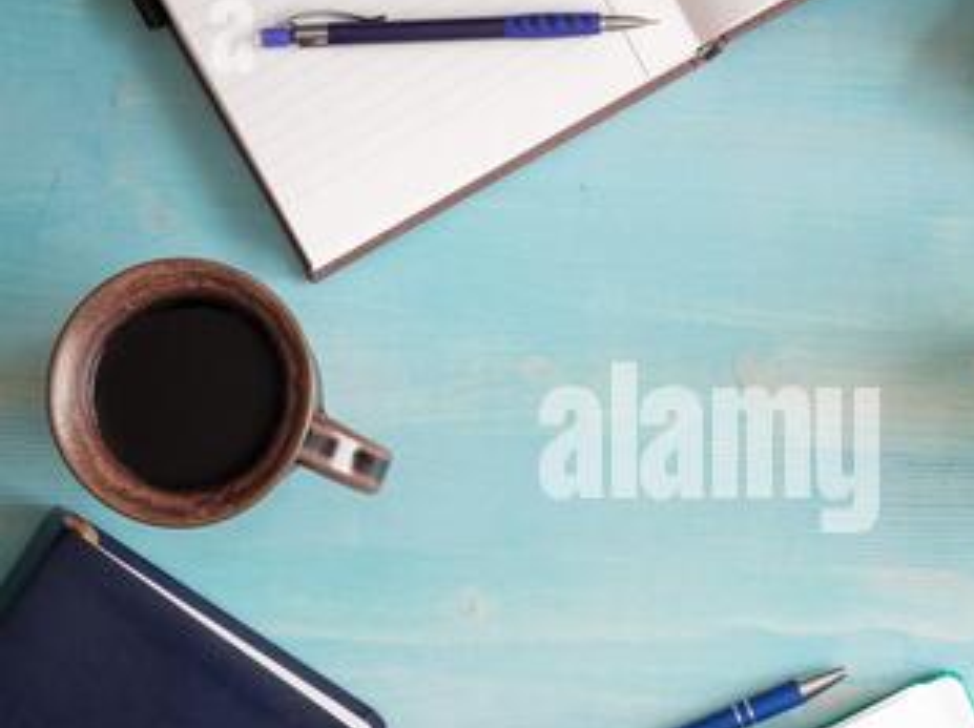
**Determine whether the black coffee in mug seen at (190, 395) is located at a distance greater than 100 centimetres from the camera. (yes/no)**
No.

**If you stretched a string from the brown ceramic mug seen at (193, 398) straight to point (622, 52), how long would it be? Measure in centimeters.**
About 19.5 centimetres.

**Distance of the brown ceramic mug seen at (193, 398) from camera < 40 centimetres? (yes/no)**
No.

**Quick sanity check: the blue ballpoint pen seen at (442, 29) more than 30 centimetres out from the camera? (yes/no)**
Yes.

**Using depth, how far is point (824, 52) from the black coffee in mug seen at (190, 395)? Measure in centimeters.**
About 26.0 centimetres.

